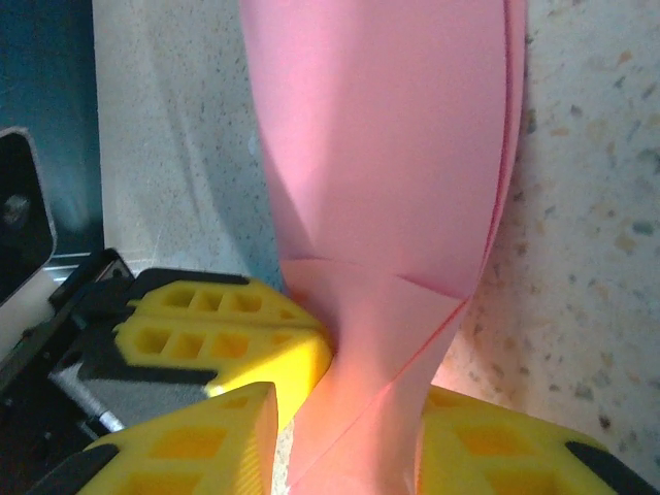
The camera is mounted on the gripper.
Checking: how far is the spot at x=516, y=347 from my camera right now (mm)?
Roughly 85 millimetres
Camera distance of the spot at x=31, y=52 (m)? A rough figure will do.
Roughly 0.51 metres
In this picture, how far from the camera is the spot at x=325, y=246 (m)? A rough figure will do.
Roughly 0.13 metres
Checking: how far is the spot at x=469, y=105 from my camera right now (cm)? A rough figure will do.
Roughly 9 centimetres
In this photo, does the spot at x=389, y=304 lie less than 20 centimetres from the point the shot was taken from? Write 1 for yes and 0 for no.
1
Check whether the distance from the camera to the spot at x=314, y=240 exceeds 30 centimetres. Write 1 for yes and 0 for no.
0
